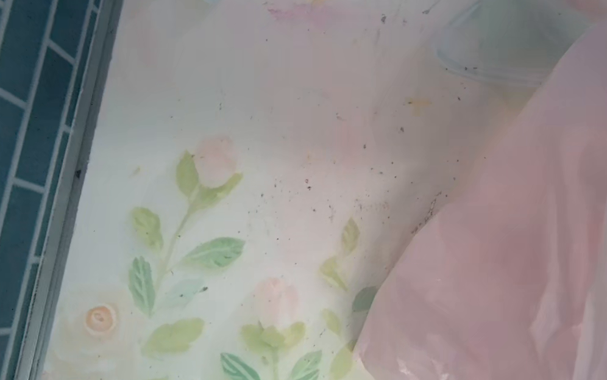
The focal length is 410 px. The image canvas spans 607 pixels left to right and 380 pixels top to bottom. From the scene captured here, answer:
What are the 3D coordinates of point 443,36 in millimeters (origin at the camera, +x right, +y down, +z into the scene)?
(139, -138, 395)

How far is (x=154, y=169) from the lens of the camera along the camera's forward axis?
421 mm

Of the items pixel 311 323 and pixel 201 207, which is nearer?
pixel 311 323

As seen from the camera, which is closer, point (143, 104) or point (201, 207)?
point (201, 207)

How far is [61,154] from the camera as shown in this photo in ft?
1.533

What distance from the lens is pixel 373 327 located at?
0.336 meters

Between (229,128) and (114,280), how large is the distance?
0.162 meters

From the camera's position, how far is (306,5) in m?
0.430

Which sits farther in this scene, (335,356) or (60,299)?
(60,299)

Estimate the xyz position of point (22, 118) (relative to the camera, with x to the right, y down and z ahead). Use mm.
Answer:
(-241, -57, 441)

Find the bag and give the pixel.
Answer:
(584, 276)

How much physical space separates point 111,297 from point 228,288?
0.104m

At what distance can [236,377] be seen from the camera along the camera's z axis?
1.191 feet

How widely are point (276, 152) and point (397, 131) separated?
114 millimetres

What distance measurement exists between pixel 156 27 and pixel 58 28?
9.0cm

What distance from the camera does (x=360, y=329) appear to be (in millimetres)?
349

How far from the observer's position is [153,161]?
1.389ft

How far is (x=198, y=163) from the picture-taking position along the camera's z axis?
0.414 meters
